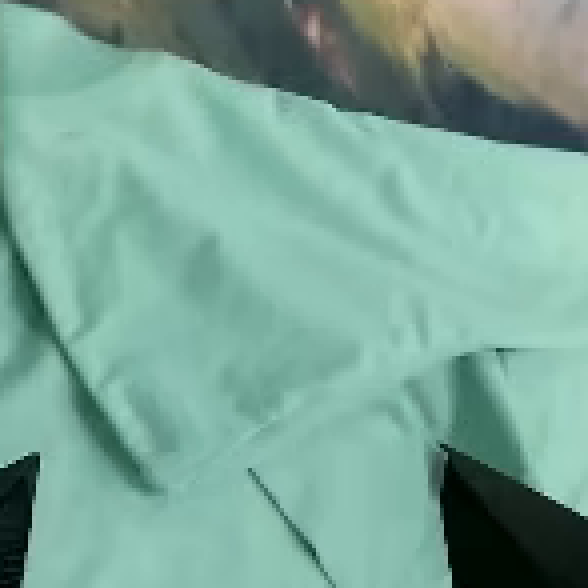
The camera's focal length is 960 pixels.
Point [258, 254] lies at roughly 378 mm from the camera.
Point [310, 570] lies at roughly 417 mm from the camera.
Point [298, 354] lies at roughly 397 mm from the camera.
Point [374, 386] lies at roughly 433 mm from the camera.
Point [466, 150] lies at roughly 461 mm from the camera.
